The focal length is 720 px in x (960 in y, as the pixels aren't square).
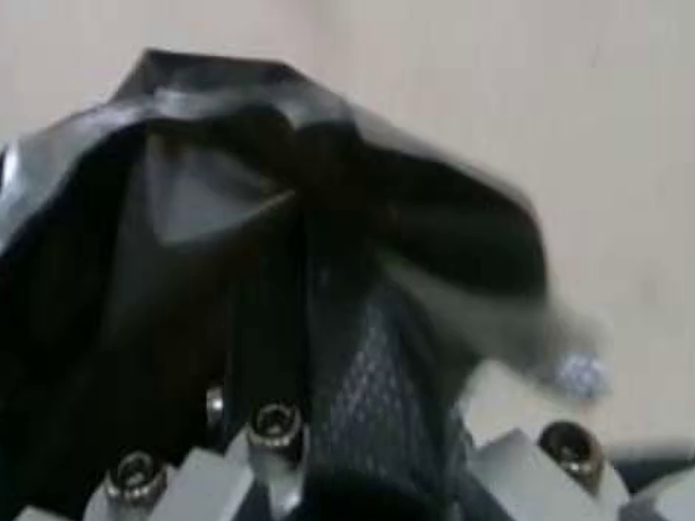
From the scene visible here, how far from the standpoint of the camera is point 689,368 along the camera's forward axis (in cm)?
48.7

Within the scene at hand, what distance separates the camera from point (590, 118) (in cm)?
40.4

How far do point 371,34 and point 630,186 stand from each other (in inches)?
6.35

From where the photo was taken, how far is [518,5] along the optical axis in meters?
0.37

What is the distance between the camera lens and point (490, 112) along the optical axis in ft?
1.33

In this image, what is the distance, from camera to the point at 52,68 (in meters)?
0.39

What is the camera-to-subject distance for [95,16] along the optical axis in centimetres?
37.7

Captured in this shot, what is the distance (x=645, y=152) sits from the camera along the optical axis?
0.41 m

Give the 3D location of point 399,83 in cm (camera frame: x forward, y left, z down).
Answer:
(39.6, -2.7, -7.3)

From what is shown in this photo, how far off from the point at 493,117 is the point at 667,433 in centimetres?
22.7

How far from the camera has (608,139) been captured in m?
0.41

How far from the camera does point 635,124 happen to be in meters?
0.41

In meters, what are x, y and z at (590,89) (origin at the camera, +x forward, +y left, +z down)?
(0.396, -0.128, -0.069)

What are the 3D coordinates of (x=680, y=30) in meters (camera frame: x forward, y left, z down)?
(0.379, -0.167, -0.088)
